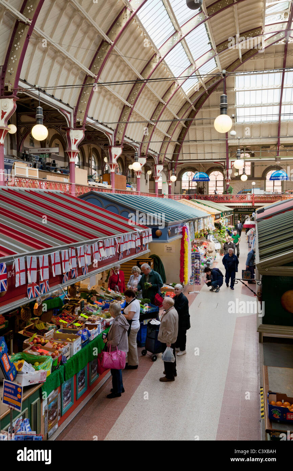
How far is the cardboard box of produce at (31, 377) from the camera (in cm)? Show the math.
Edges: (15, 380), (46, 375)
True span ≈ 35.1 cm
Apparent span = √((46 − 15)² + (380 − 375)²) = 31 px
Focal length ≈ 340 px
Depth = focal length × true span / apparent span = 340 × 35.1 / 31 = 385.0 cm
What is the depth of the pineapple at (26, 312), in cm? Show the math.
Edges: (26, 305), (26, 321)
True span ≈ 26.3 cm
Apparent span = 321 − 305 = 16 px
Depth = focal length × true span / apparent span = 340 × 26.3 / 16 = 558.9 cm
